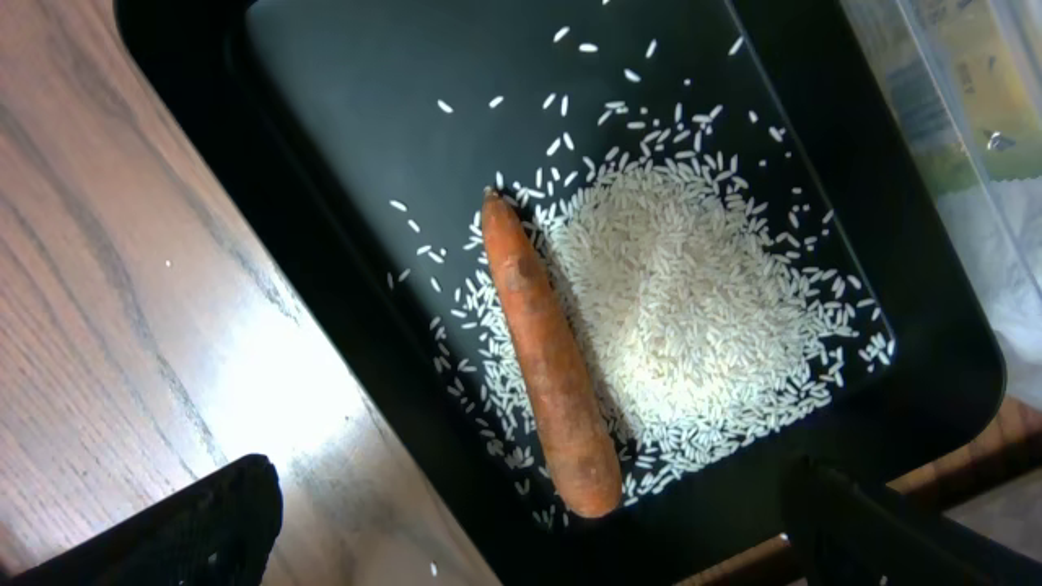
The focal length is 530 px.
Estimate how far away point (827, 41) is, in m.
0.161
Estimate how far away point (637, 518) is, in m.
0.229
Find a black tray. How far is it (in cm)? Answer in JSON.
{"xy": [313, 161], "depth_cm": 20.5}
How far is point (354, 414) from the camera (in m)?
0.232
